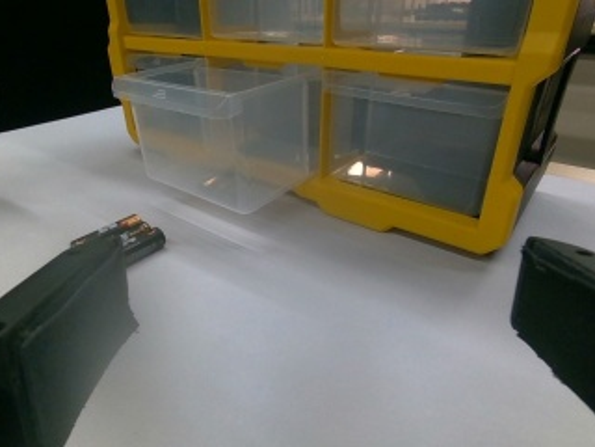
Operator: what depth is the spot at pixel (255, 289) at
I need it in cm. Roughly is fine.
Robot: 24 centimeters
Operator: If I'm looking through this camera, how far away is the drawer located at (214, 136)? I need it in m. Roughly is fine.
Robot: 0.24 meters
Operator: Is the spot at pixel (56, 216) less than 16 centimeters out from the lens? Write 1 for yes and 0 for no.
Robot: 0
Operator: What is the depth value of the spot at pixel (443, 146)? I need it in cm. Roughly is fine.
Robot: 26 centimeters
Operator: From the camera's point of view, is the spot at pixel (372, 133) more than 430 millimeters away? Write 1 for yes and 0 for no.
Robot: 0
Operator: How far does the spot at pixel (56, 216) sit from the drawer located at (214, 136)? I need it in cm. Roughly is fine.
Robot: 17 centimeters
